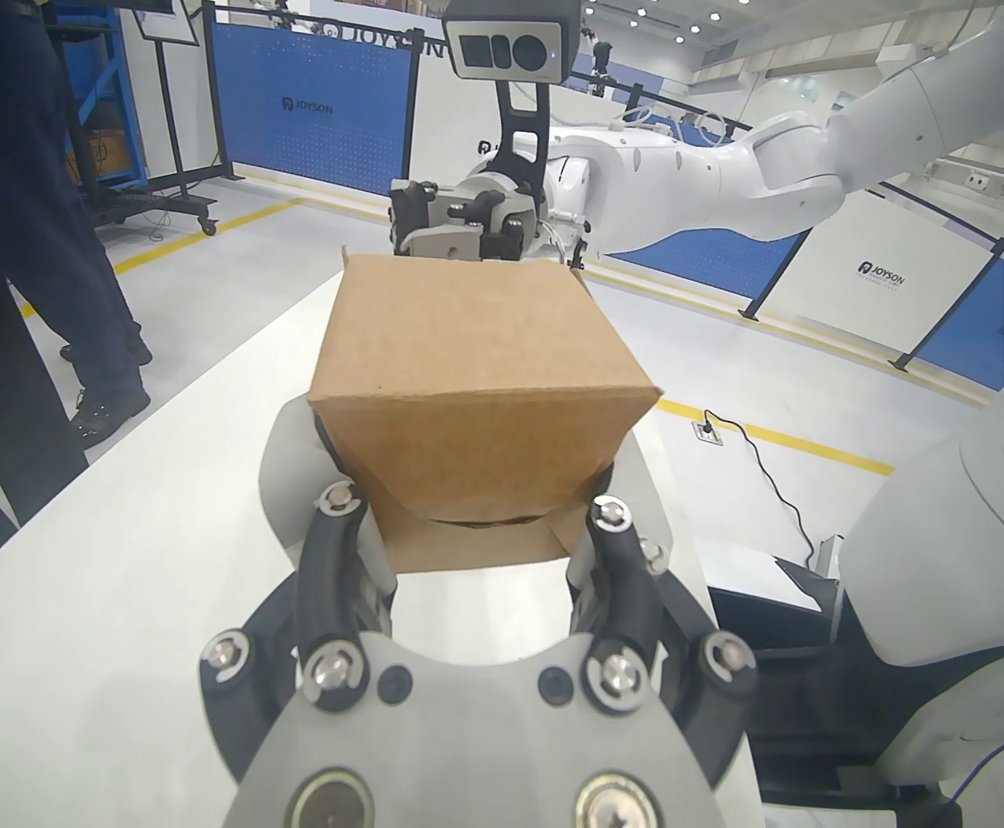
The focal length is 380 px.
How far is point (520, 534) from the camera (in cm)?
11.9
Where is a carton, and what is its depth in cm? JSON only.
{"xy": [471, 369], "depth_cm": 8.2}
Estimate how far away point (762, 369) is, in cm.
228.8
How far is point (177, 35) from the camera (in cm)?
181.3
